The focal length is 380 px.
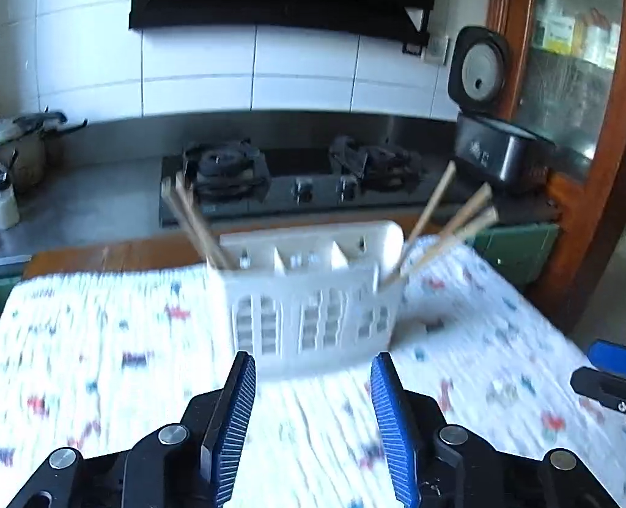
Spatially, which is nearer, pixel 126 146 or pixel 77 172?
pixel 77 172

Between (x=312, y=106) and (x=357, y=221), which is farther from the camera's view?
(x=312, y=106)

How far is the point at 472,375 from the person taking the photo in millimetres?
400

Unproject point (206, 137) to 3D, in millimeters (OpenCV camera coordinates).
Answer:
(-316, -350, 1055)

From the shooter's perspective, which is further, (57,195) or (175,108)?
(175,108)

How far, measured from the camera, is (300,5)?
0.897m

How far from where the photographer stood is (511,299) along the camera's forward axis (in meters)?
0.544

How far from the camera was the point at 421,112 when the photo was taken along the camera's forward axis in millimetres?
1270

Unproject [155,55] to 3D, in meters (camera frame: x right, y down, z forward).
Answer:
(-0.443, -0.567, 0.894)

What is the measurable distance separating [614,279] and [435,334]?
160.1 cm

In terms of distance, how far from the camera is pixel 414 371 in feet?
1.331

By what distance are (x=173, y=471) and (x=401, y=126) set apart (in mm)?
1326

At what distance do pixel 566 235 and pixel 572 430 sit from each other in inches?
35.01

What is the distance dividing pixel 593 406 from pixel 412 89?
115.4cm

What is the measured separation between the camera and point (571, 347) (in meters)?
0.444

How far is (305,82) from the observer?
3.571 feet

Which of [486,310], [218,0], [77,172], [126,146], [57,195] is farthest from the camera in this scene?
[126,146]

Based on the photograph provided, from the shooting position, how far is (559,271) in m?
1.044

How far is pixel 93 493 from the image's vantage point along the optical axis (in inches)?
2.38

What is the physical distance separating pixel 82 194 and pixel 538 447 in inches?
38.82

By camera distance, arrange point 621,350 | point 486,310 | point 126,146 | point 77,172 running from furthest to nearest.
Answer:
point 126,146, point 77,172, point 486,310, point 621,350

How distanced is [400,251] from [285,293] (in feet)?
0.452

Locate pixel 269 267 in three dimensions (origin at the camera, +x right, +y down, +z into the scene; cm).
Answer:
(-4.3, 1.3, 37.2)
